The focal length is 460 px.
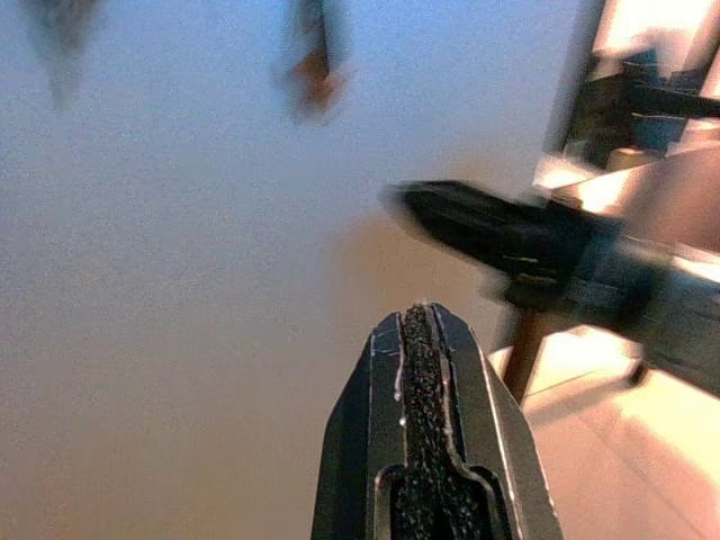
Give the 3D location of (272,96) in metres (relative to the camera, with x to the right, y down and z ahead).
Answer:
(-0.048, -0.093, 0.240)

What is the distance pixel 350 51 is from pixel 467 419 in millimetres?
220

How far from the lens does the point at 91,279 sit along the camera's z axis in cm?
26.2

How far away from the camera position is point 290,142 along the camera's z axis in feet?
0.84

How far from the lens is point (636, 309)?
229 mm

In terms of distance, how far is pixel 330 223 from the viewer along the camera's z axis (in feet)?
0.96

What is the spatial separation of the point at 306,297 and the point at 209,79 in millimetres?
152

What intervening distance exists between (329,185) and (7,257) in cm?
17.7

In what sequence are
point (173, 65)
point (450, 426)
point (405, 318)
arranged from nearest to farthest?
1. point (450, 426)
2. point (405, 318)
3. point (173, 65)

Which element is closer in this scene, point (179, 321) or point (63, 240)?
point (63, 240)

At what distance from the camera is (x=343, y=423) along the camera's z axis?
7.7 centimetres

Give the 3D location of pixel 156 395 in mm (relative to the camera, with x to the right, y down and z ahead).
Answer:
(-147, 87, 323)

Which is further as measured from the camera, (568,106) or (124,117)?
(568,106)

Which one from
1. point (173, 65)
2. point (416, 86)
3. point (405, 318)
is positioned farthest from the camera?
point (416, 86)

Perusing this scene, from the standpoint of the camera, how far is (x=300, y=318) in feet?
1.08

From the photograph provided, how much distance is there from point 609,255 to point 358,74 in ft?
0.53

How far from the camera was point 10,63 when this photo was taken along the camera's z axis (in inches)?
7.75

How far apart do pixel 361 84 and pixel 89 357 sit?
23.6 centimetres

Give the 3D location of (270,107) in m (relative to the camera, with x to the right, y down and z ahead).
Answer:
(-0.050, -0.088, 0.243)

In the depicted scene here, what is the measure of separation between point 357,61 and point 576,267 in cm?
15.6

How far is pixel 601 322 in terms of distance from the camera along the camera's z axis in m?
0.24

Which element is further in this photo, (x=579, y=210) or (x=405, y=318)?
(x=579, y=210)

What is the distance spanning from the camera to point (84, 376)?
0.29m
